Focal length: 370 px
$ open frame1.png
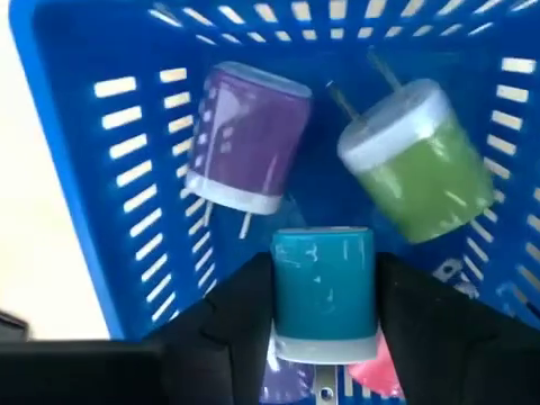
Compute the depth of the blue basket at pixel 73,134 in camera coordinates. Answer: I'd estimate 83 mm.
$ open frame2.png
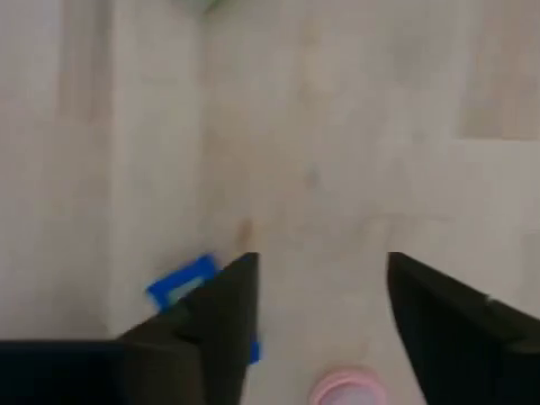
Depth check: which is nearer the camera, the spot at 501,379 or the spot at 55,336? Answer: Pretty sure it's the spot at 501,379.
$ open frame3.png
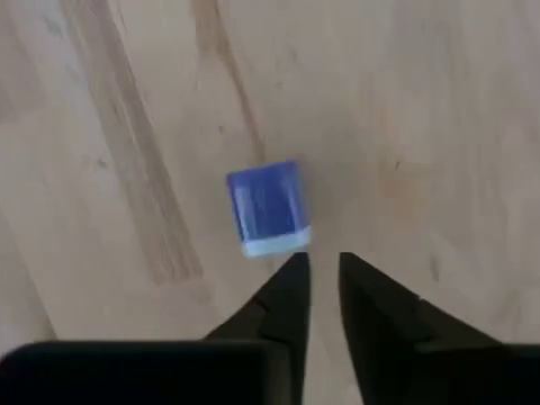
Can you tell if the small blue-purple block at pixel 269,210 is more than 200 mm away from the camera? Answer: No.
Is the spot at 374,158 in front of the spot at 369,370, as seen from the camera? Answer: No.
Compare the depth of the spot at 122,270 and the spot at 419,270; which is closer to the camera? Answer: The spot at 419,270 is closer.
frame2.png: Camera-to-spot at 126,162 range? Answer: Around 200 mm.
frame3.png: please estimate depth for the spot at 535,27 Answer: Depth: 135 mm.
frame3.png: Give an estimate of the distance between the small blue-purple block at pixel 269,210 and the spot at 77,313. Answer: Estimated: 131 mm.
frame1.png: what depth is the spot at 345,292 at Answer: Somewhere near 96 mm.
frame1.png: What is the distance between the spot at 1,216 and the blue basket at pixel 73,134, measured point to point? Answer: My estimate is 112 mm.
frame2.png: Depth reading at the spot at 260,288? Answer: The spot at 260,288 sits about 206 mm away.
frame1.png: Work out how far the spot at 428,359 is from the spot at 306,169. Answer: That's roughly 78 mm.
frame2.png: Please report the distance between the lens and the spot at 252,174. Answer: The spot at 252,174 sits about 201 mm away.
